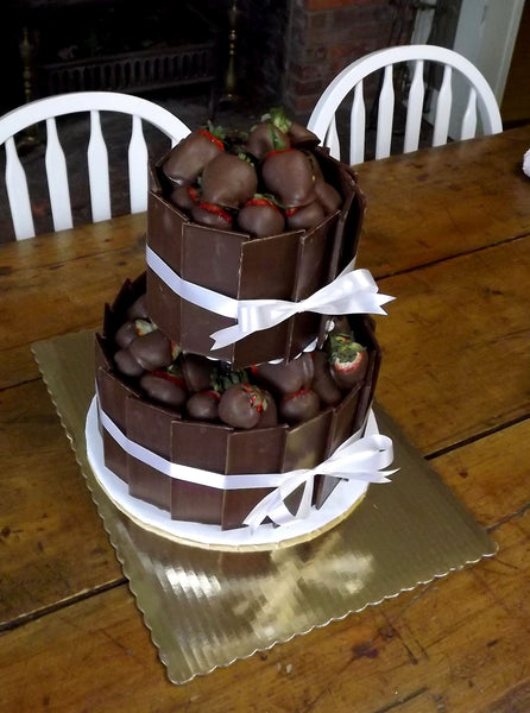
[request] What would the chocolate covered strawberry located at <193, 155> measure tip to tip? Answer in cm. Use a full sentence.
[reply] The overall length of the chocolate covered strawberry located at <193, 155> works out to 5.4 cm.
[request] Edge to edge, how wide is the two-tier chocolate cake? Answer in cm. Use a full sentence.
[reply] The estimated width of the two-tier chocolate cake is 21.8 cm.
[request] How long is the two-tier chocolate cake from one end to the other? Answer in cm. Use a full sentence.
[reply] Lengthwise, the two-tier chocolate cake comes in at around 33.6 cm.
